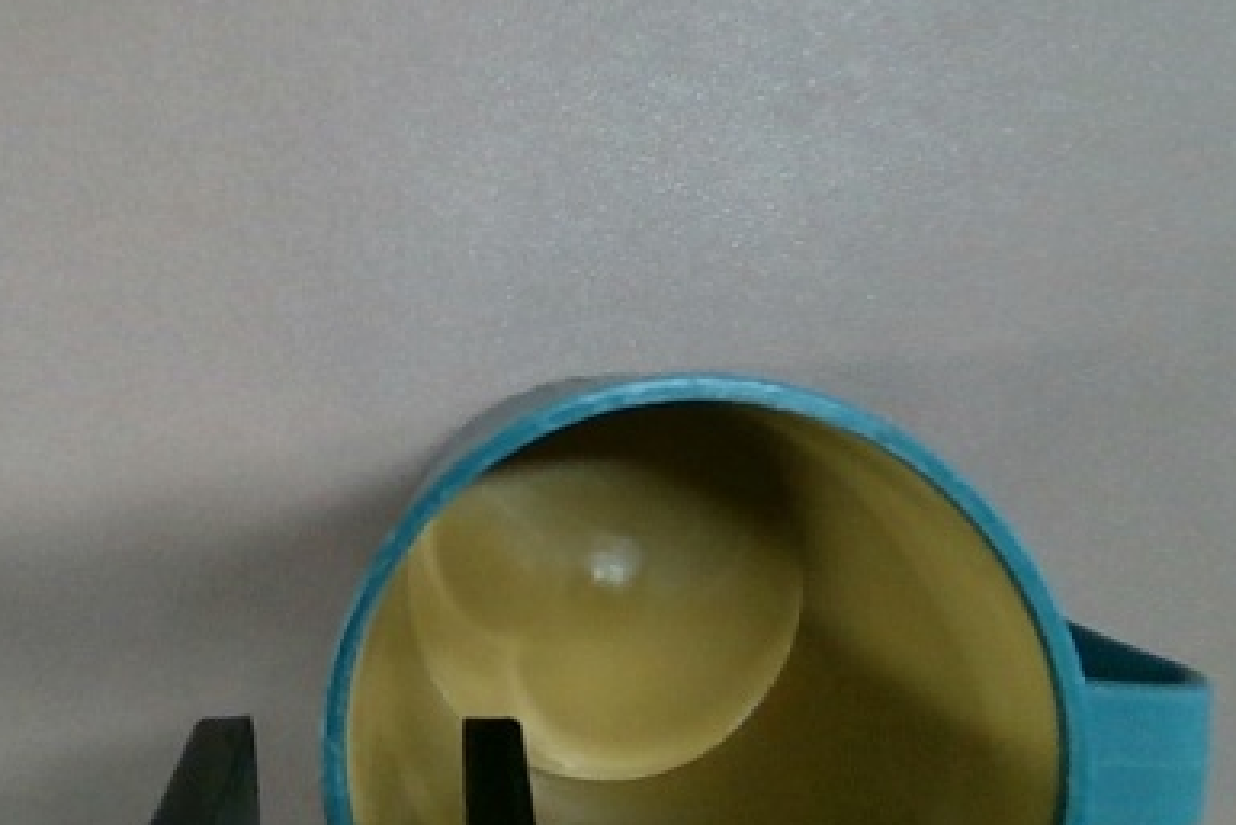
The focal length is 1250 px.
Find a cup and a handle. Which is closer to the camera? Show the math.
Cup: pixel (775, 653), depth ≈ 21.4 cm
Handle: pixel (1147, 701), depth ≈ 13.7 cm
Depths: 13.7 < 21.4
Closer to the camera: handle
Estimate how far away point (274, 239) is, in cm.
22.5
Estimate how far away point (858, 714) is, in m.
0.183
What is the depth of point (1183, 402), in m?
0.220
